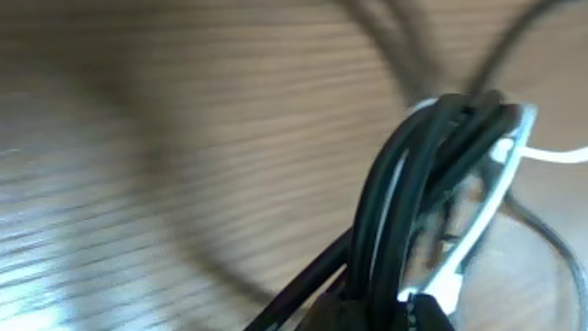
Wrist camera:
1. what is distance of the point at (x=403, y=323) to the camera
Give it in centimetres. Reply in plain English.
The camera sees the point at (x=403, y=323) at a depth of 8.4 centimetres.
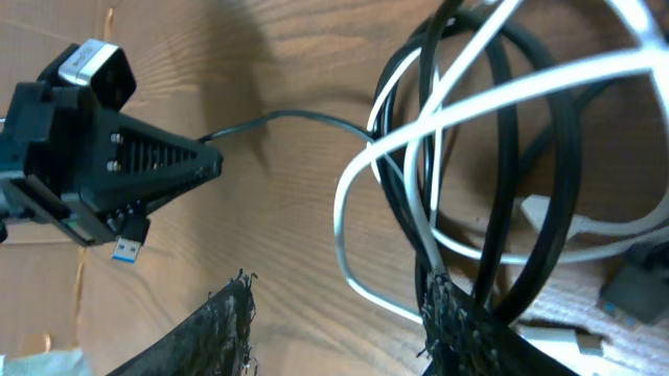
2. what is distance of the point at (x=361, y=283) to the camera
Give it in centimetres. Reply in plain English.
The camera sees the point at (x=361, y=283) at a depth of 18.8 centimetres.
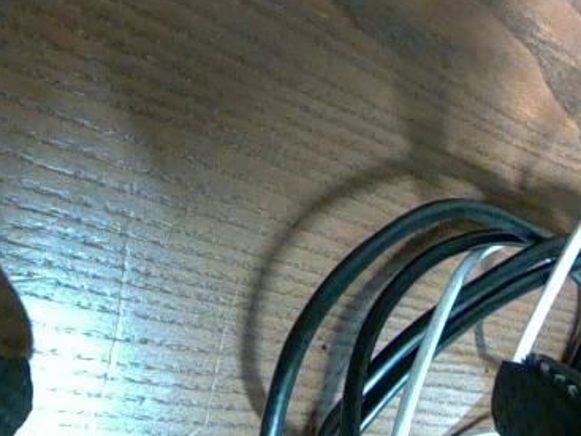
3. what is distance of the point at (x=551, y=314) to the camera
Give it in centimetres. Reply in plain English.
The camera sees the point at (x=551, y=314) at a depth of 17.2 centimetres.
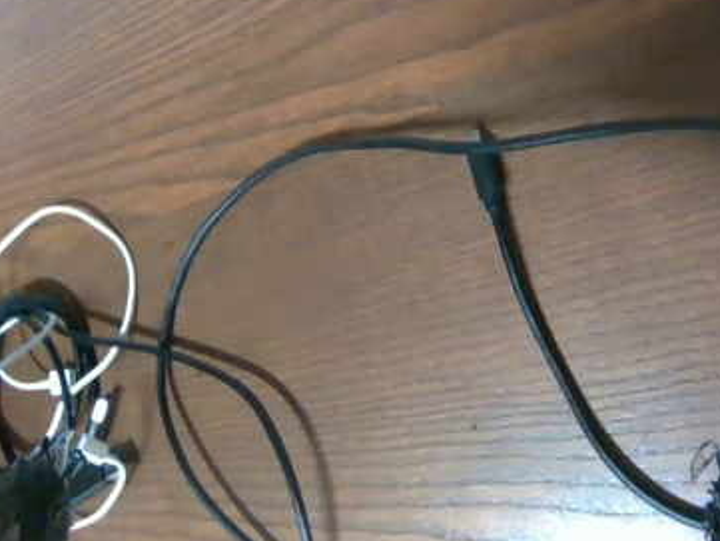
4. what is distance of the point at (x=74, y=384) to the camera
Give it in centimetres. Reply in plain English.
The camera sees the point at (x=74, y=384) at a depth of 37.2 centimetres.
